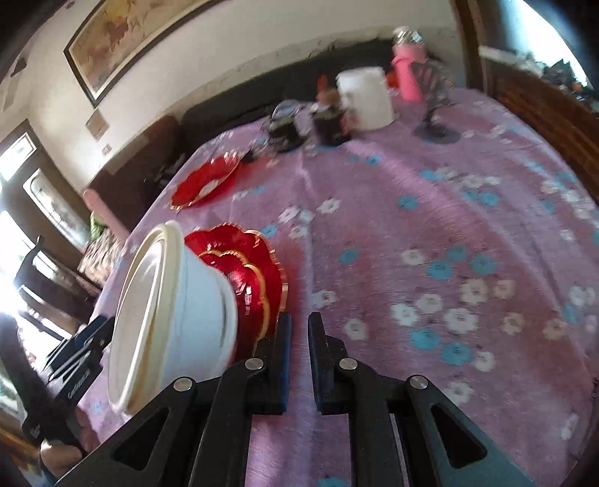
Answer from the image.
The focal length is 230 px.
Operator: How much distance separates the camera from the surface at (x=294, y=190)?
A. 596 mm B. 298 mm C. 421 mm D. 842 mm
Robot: B.
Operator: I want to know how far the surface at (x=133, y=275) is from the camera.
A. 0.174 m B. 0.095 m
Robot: A.
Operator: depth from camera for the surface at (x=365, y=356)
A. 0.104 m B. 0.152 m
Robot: B.
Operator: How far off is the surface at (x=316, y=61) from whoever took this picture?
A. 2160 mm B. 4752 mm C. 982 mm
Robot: C.
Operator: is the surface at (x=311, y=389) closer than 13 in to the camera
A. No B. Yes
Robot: B.
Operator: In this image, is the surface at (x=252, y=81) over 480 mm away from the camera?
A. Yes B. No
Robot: A.
